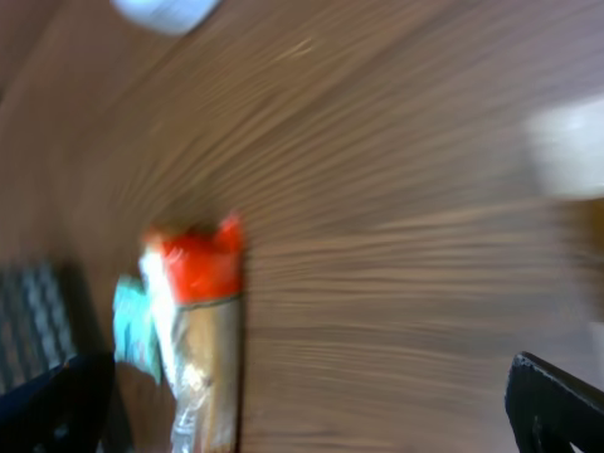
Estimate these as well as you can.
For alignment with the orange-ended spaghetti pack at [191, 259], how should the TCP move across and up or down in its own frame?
10.2 centimetres left, 10.4 centimetres down
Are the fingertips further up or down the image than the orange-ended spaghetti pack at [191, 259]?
down
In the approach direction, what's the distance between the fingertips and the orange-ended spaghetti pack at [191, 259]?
~23.8 centimetres
